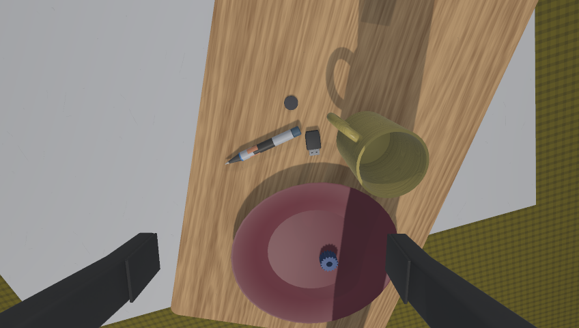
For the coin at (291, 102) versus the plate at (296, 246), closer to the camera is the coin.
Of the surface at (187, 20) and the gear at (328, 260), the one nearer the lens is the surface at (187, 20).
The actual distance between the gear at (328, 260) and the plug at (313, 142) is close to 7.3 inches.
